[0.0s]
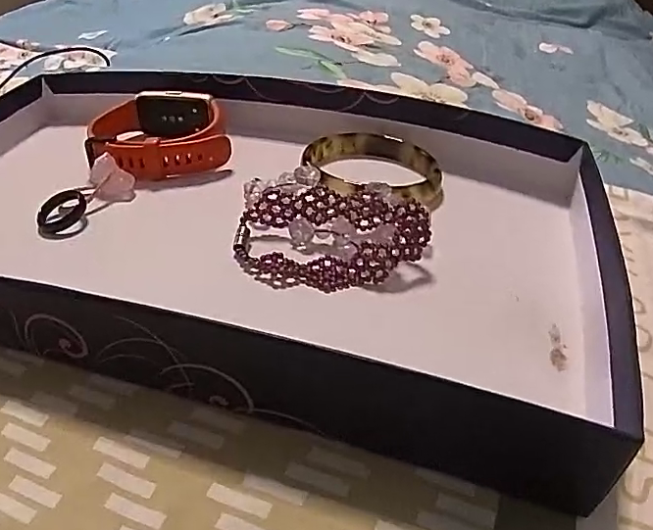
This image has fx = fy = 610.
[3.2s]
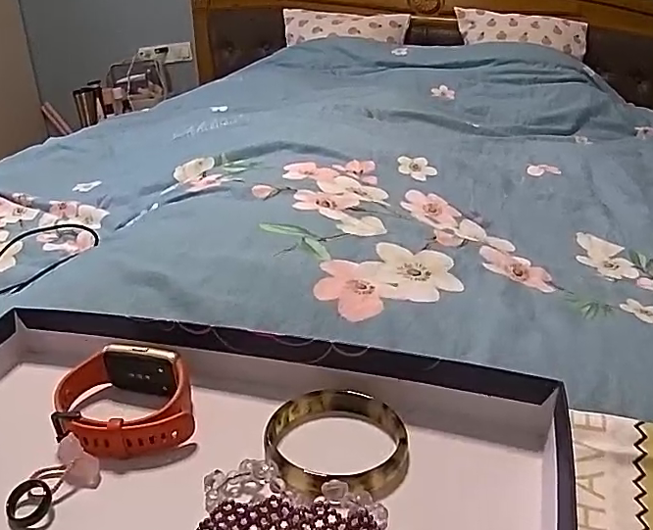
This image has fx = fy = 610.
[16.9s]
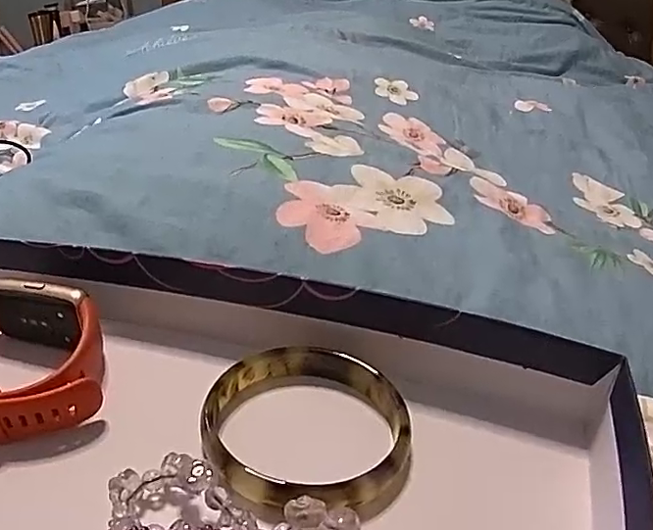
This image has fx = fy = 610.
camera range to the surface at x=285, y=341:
20 centimetres
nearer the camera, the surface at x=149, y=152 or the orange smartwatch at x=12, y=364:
the orange smartwatch at x=12, y=364
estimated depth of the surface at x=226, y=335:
20 centimetres
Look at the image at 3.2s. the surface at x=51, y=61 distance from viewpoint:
262 centimetres
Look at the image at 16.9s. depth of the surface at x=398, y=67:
90 centimetres
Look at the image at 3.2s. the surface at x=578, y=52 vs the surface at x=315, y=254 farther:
the surface at x=578, y=52
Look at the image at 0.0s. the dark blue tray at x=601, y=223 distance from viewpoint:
22 centimetres
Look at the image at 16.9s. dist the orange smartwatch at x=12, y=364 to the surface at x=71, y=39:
136 centimetres
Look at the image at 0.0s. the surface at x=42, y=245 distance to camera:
22 centimetres
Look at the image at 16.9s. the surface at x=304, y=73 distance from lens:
75 centimetres
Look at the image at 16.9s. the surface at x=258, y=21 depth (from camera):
138 centimetres
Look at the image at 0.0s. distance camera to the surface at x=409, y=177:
28 centimetres
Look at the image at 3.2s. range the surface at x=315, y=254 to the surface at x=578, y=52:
164 centimetres
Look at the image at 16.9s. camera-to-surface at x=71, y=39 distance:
131 centimetres
